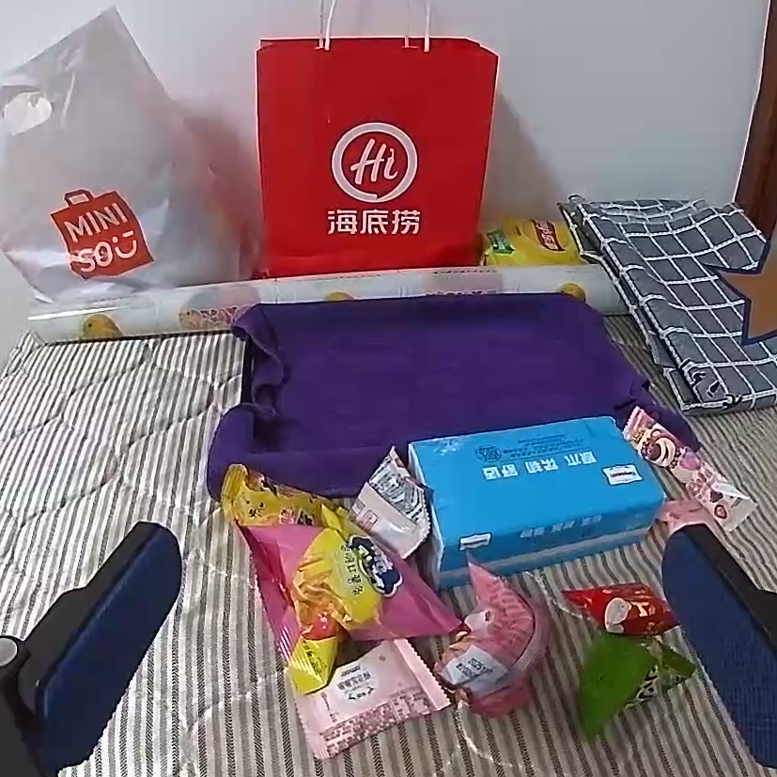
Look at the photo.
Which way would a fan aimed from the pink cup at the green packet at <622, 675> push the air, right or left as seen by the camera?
right
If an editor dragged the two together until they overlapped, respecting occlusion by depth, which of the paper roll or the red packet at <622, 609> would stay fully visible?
the red packet
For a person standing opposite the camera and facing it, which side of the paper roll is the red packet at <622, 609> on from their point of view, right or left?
left
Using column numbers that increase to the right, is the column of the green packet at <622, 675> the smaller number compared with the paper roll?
no
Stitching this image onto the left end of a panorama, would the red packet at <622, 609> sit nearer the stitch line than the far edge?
yes
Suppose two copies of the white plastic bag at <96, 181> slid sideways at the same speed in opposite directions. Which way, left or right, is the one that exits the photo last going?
right
